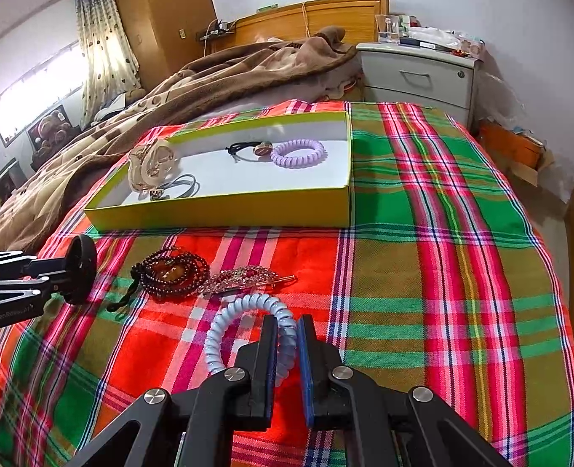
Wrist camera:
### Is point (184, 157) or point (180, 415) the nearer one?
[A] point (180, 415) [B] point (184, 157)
A

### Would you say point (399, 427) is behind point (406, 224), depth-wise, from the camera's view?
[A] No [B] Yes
A

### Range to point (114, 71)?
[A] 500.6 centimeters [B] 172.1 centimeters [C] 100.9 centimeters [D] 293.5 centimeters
B

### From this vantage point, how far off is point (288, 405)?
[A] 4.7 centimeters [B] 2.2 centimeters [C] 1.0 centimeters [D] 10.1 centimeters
D

